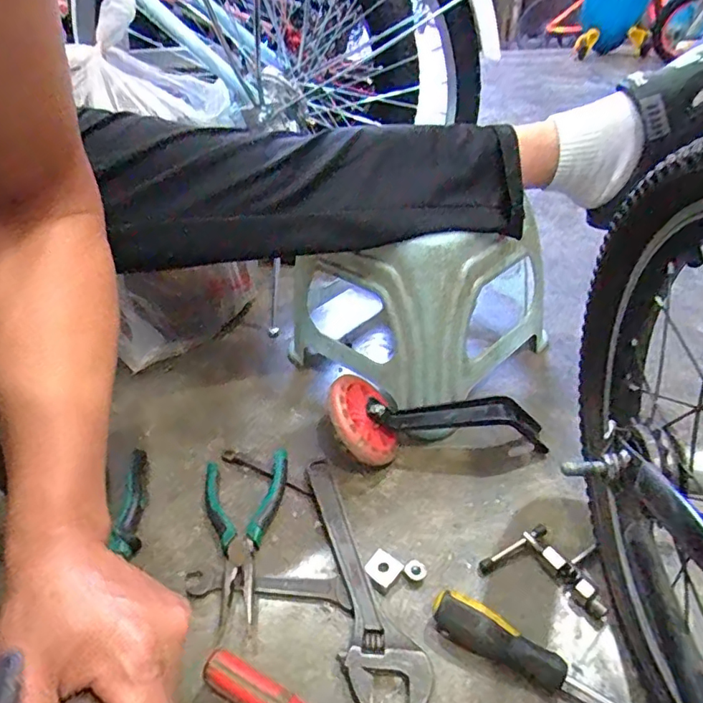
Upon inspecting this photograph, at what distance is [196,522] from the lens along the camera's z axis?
0.525 meters

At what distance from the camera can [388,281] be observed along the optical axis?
539 mm

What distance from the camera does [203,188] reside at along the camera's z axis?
1.588ft

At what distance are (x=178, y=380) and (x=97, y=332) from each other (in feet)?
1.309

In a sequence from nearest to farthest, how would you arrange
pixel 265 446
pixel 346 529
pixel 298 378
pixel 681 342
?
pixel 681 342 → pixel 346 529 → pixel 265 446 → pixel 298 378

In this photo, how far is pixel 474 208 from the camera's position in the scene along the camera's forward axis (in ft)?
1.799

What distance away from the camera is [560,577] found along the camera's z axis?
0.450 metres

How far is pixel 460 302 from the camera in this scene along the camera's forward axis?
542 millimetres

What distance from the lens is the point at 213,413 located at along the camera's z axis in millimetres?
668

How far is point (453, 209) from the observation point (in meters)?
0.545

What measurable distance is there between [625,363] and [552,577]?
19.6 centimetres

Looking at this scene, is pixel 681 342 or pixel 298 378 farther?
pixel 298 378

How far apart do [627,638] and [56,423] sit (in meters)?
0.444

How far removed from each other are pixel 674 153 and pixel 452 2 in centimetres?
39.7

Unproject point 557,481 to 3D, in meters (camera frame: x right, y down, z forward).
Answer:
(0.214, 0.136, 0.543)

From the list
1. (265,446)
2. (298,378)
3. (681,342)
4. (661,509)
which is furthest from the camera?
(298,378)

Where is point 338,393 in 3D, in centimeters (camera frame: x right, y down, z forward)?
(-1.3, 4.4, 54.7)

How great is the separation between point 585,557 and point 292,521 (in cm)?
27.5

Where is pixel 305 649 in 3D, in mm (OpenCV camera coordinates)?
(-37, 242, 424)

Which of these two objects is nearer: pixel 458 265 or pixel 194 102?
pixel 458 265

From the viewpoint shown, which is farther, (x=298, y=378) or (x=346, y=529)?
(x=298, y=378)

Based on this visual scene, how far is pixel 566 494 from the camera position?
52.9 cm

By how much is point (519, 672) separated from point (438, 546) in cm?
12.2
